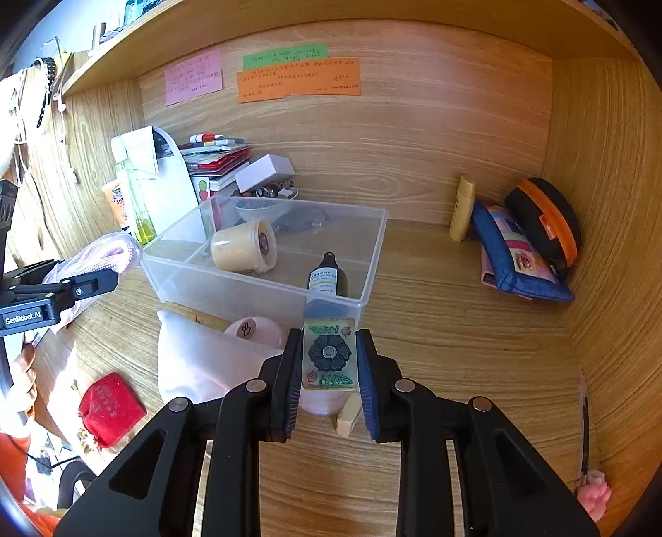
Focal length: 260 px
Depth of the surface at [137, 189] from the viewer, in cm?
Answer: That's 33.4 cm.
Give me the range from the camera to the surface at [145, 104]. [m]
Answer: The depth is 0.357 m.
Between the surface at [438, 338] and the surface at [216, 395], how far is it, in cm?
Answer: My estimate is 20.6 cm.
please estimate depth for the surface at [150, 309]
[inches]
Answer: 10.7 in.
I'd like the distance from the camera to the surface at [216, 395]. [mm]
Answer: Estimated at 136 mm.
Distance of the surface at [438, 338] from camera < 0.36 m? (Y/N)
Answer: Y
